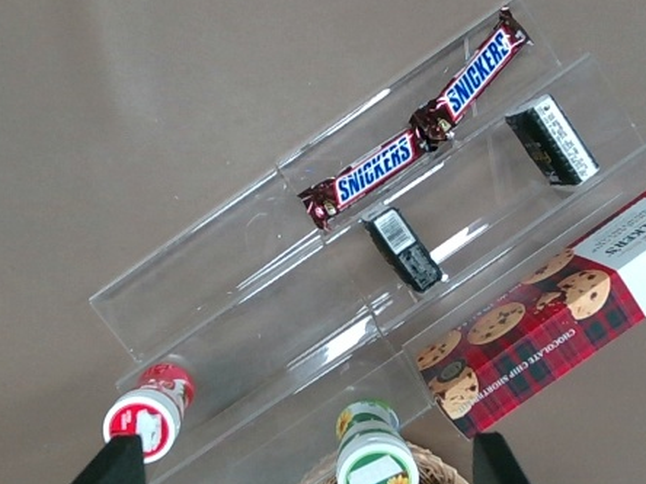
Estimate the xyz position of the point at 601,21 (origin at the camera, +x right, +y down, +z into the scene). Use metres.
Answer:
(0.279, -0.222, 0.568)

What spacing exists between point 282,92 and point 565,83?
27.8 cm

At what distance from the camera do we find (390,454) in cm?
35.9

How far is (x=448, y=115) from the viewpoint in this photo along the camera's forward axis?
501 millimetres

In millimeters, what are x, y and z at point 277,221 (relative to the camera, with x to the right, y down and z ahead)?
(-46, -21, 588)

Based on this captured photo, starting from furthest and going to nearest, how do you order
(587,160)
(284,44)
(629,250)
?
1. (284,44)
2. (587,160)
3. (629,250)

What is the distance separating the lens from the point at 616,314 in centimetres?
36.9

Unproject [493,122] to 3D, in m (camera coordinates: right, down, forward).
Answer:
(0.161, -0.113, 0.537)

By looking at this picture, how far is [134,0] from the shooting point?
1.878 feet

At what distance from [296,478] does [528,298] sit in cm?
29.6

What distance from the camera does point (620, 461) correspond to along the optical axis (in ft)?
2.010

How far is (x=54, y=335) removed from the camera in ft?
1.982

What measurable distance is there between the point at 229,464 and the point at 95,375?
16.7 centimetres

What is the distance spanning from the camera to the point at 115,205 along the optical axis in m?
0.588

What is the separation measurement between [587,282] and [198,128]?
15.31 inches

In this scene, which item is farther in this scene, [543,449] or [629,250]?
[543,449]

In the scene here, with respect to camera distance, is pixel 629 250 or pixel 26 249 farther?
pixel 26 249

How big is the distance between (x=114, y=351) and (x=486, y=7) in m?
0.510

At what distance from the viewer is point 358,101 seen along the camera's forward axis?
57.7 cm

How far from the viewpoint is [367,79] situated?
576mm

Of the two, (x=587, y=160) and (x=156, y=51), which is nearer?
(x=587, y=160)

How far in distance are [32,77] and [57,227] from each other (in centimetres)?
14.7

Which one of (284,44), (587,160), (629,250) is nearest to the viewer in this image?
(629,250)
